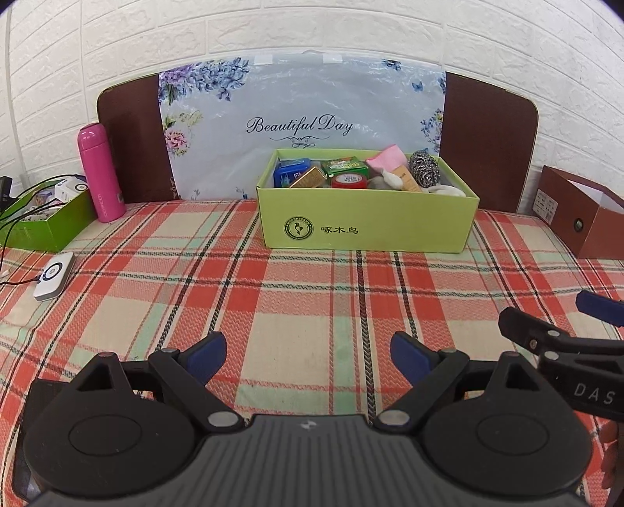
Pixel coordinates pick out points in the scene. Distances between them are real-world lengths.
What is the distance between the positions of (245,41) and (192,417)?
1.668 ft

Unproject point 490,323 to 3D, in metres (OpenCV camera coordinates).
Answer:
(0.207, 0.067, 0.277)

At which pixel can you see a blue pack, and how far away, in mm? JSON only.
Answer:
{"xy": [288, 174], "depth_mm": 409}

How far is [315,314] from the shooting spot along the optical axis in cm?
29.5

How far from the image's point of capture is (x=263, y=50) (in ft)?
1.229

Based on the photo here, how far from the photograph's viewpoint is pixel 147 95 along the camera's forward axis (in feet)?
1.299

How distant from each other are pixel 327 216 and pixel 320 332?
0.466ft

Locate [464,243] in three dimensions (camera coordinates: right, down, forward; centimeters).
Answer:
(21.5, -2.8, 35.8)

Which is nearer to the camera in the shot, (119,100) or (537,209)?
(119,100)

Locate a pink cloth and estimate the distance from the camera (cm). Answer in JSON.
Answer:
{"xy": [386, 158], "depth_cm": 42.5}

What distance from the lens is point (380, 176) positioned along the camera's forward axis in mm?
403

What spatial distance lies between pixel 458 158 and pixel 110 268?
59.0cm

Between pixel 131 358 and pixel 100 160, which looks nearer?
pixel 131 358

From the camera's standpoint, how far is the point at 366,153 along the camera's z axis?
17.28 inches

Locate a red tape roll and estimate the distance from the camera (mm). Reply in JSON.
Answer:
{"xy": [349, 180], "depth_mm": 363}

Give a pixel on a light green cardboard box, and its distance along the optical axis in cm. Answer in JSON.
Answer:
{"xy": [366, 222], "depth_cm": 34.7}

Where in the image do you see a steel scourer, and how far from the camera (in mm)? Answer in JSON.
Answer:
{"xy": [424, 171], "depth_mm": 370}

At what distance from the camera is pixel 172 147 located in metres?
0.453

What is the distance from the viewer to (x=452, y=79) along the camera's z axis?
361mm

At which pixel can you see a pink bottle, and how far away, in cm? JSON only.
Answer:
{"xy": [100, 172], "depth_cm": 42.0}

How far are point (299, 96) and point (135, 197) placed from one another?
392 mm

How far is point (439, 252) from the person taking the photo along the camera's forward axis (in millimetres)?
373

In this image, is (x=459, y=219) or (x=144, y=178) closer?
(x=459, y=219)
